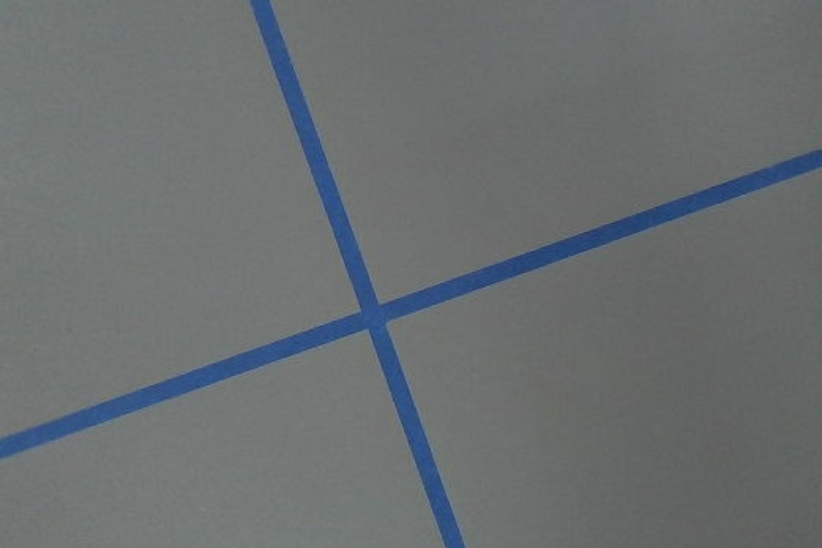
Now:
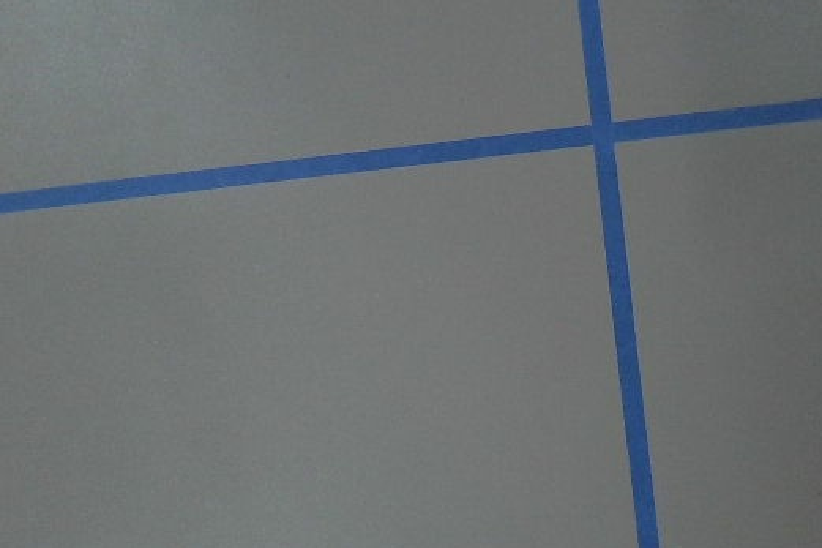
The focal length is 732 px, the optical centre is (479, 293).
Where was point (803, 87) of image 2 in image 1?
[539, 236]
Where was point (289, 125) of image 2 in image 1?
[79, 376]
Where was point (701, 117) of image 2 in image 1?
[457, 282]
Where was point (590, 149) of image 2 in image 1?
[365, 333]
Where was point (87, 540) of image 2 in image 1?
out of view
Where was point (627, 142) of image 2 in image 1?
[397, 319]
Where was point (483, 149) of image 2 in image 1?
[268, 355]
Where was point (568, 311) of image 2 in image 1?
[381, 481]
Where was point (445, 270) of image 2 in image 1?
[261, 473]
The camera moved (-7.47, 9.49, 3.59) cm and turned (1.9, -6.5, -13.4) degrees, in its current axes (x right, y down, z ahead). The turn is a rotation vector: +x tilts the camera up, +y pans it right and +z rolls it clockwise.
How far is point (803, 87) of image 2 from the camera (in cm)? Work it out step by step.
In image 1: (539, 236)
Lens distortion: small
With the camera's turn undone = (539, 236) rotated by (-1.9, 6.5, 13.4) degrees = (632, 285)
Parallax in y = 285 - 87 = 198 px
Pixels from centre = 285 - 293 = -8 px
Depth = (focal length * move down - pixels from centre * move ahead) / parallax = (732 * 9.49 - (-8) * 3.59) / 198 = (6946.68 - (-28.72)) / 198 = 6975.4 / 198 = 35.2 cm
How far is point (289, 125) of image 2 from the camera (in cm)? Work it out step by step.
In image 1: (79, 376)
Lens distortion: small
With the camera's turn undone = (79, 376) rotated by (-1.9, 6.5, 13.4) degrees = (169, 314)
Parallax in y = 314 - 125 = 189 px
Pixels from centre = 314 - 293 = 21 px
Depth = (focal length * move down - pixels from centre * move ahead) / parallax = (732 * 9.49 - 21 * 3.59) / 189 = (6946.68 - 75.39) / 189 = 6871.29 / 189 = 36.4 cm
